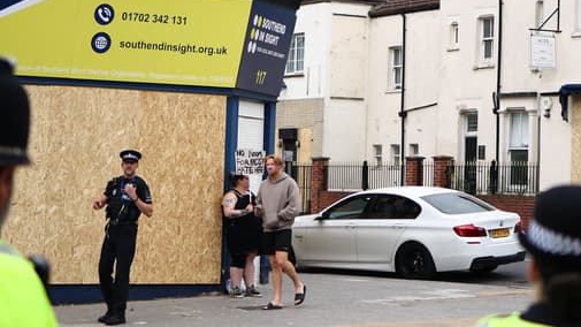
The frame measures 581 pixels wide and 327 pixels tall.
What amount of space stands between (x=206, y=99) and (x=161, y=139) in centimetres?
86

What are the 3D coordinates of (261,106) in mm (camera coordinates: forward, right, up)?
(18818, -407, 806)

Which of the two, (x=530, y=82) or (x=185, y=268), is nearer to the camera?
(x=185, y=268)

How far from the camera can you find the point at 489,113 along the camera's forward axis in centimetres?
3936

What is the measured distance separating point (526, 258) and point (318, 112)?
2498 centimetres

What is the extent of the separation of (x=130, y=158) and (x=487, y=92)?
26.3 metres

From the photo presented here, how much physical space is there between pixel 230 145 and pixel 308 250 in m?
5.60

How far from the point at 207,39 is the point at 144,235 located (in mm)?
2696

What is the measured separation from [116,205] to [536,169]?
23.7 metres

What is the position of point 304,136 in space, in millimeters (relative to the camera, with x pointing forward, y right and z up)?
(48184, 501, 980)

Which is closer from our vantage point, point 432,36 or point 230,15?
point 230,15

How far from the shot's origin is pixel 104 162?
16.7m

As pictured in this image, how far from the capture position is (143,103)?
666 inches

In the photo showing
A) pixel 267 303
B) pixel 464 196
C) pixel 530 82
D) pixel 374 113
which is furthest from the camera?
pixel 374 113

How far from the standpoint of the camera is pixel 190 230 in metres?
17.2

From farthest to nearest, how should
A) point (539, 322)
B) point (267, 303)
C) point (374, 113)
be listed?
point (374, 113) > point (267, 303) > point (539, 322)

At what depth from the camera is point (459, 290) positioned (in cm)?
1919

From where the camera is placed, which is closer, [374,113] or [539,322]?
[539,322]

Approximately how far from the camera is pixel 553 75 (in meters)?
34.6

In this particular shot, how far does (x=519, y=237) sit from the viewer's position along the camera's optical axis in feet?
10.1

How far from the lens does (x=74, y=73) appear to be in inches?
653

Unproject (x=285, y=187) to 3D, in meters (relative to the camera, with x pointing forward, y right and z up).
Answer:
(16.59, -0.06, -0.29)

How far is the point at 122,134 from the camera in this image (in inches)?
661
